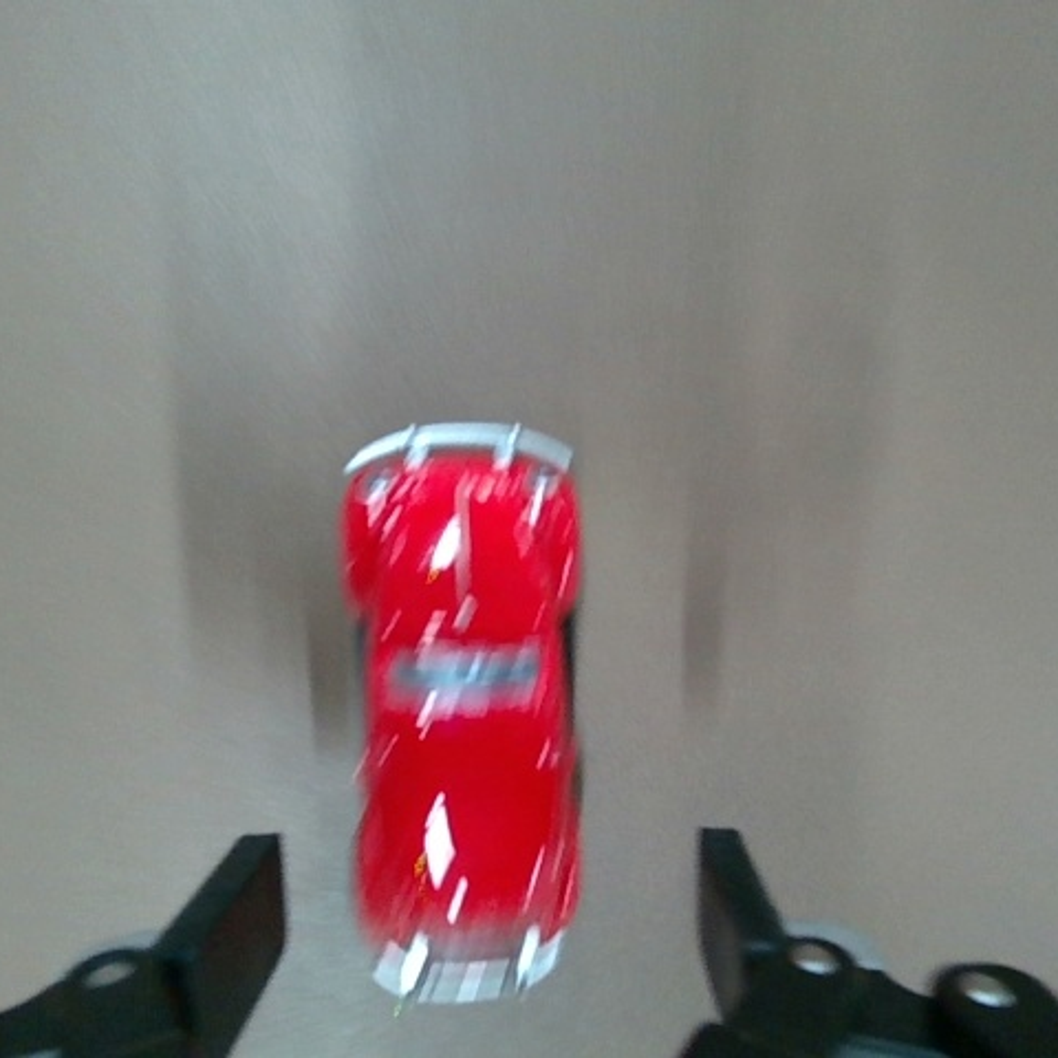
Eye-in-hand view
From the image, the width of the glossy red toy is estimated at 3.6 centimeters.
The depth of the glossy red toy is 14.4 centimeters.
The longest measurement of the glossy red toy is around 11.1 centimeters.
